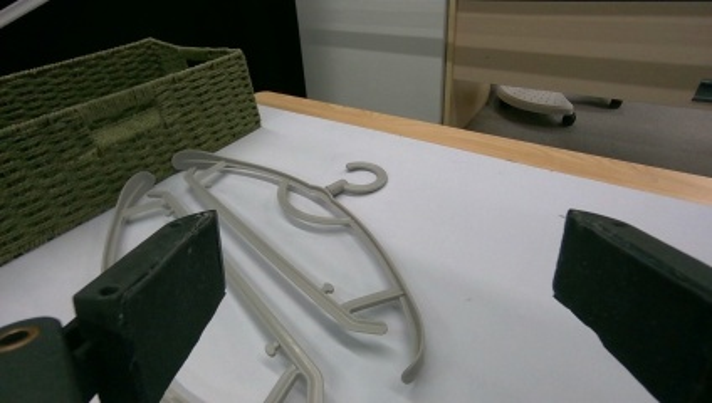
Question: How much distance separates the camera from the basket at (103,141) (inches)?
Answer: About 16.1 in from the camera.

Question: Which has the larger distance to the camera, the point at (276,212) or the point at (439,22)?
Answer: The point at (439,22) is further.

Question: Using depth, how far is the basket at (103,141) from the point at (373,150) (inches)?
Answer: roughly 12.6 in

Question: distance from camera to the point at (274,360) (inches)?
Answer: Roughly 10.2 in from the viewpoint.

